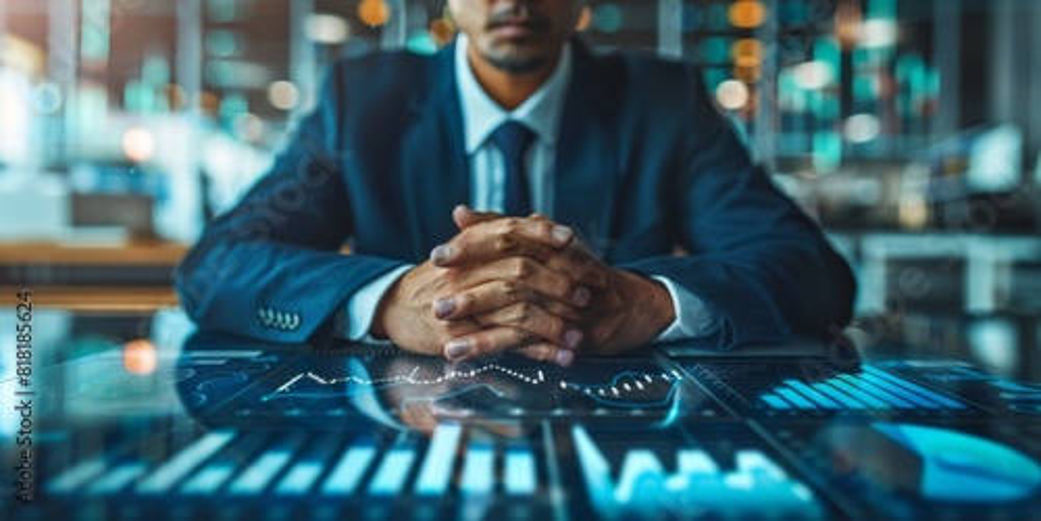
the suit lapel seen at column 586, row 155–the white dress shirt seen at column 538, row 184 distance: 0.06 meters
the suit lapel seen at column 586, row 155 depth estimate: 1.35 meters
